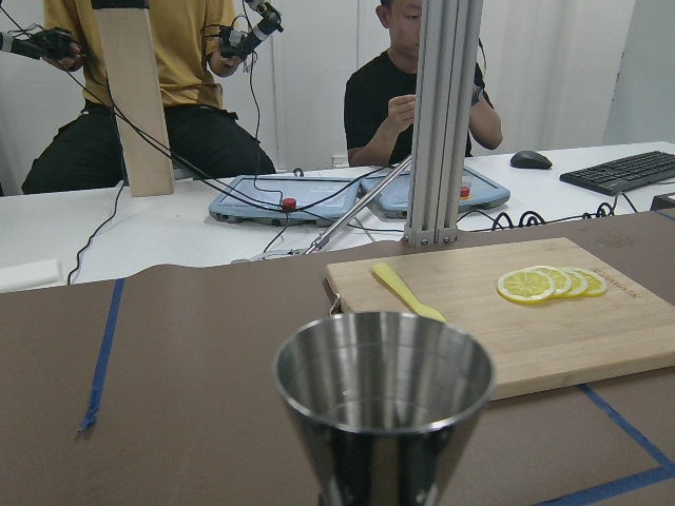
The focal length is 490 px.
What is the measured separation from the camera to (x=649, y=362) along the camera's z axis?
1.418 ft

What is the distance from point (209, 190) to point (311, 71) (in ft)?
4.741

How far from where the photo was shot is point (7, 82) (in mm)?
2043

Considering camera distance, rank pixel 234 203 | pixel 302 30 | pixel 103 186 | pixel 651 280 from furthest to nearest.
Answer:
pixel 302 30 > pixel 103 186 > pixel 234 203 > pixel 651 280

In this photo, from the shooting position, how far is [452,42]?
54.6 cm

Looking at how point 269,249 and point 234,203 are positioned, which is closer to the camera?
point 269,249

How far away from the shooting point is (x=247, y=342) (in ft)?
1.563

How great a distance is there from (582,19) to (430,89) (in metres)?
2.133

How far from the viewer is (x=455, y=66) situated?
22.01 inches

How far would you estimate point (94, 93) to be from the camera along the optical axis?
144.9 cm

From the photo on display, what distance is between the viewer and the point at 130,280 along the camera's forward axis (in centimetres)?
58.0

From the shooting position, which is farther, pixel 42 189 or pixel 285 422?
pixel 42 189

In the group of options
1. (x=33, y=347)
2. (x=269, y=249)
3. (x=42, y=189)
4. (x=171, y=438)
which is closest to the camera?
(x=171, y=438)

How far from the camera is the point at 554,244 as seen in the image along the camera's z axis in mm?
634

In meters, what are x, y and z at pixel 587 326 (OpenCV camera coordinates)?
(0.239, 0.068, 0.469)

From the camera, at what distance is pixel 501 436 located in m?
0.370

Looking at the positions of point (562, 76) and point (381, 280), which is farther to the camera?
point (562, 76)

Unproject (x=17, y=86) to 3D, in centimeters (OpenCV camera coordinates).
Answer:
(-135.6, -71.5, 206.2)

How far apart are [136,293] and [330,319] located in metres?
0.373

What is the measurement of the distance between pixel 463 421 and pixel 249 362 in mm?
289

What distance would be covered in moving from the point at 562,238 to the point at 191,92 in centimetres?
121.8

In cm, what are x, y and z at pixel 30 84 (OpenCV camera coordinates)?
(-130.9, -72.7, 207.3)

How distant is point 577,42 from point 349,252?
7.233 feet
